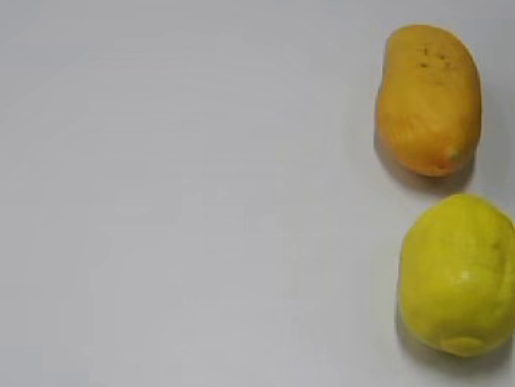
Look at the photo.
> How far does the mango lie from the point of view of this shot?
43.4cm
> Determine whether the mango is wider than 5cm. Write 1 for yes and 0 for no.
1
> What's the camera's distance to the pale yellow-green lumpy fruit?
34.8cm
